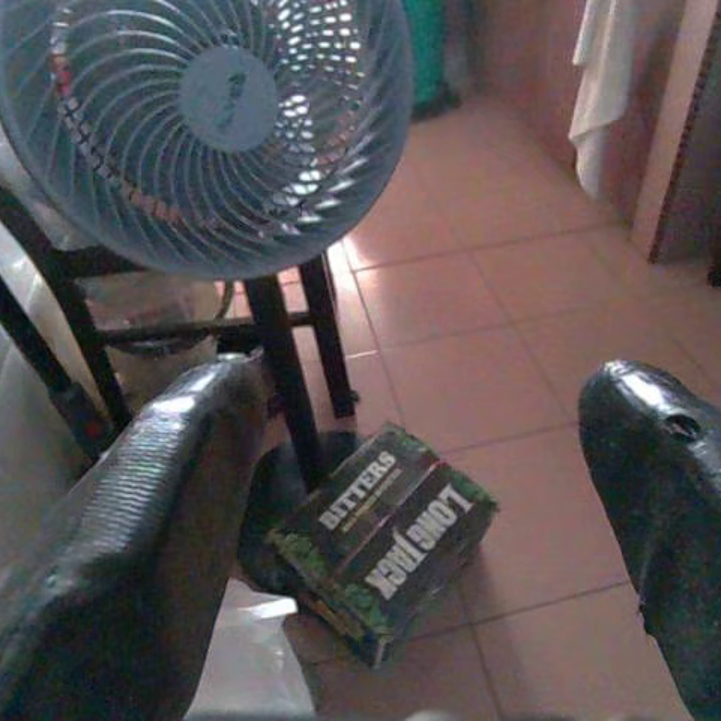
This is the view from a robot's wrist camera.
would the dark green printed box at (382, 543) be more than 0.4 m across
Return JSON.
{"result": false}
